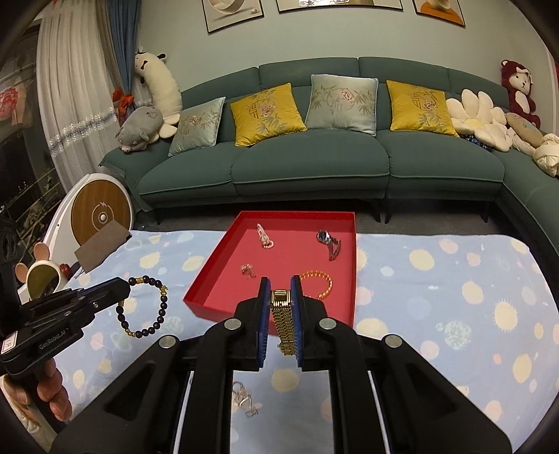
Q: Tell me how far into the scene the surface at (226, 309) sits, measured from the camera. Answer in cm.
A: 32.4
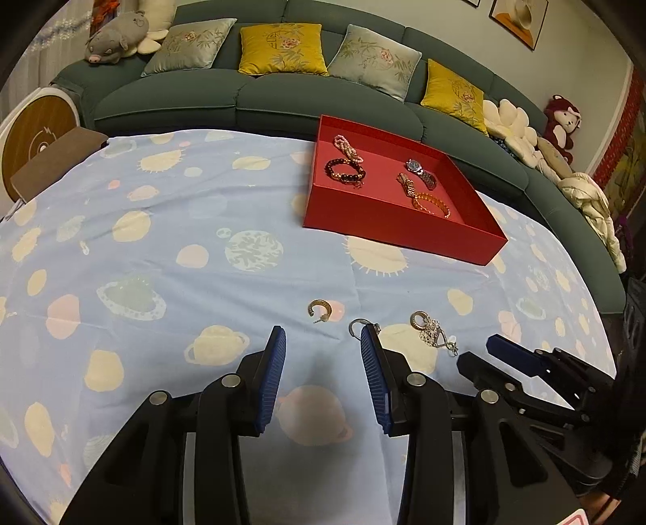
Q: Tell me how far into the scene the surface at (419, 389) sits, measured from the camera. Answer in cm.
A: 7.2
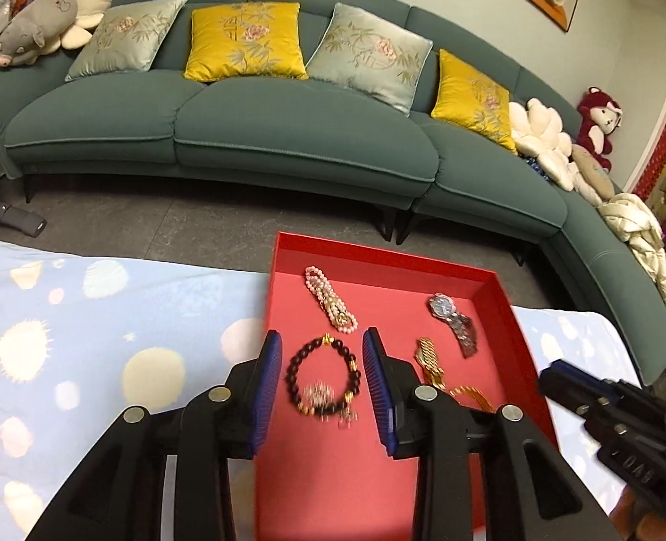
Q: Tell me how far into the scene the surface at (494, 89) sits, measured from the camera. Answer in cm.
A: 98.6
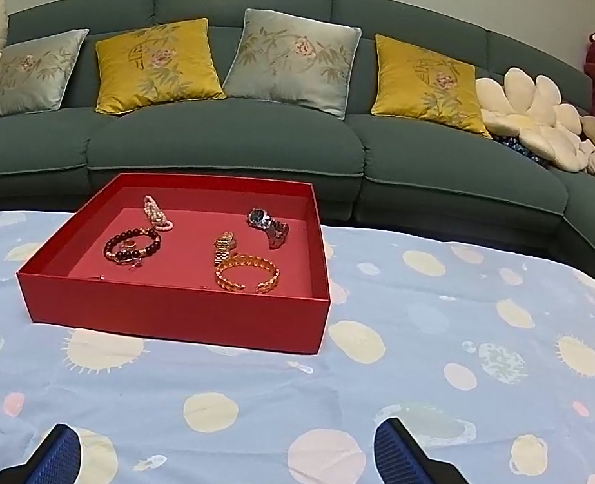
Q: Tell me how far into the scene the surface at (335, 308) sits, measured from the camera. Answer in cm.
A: 34.6
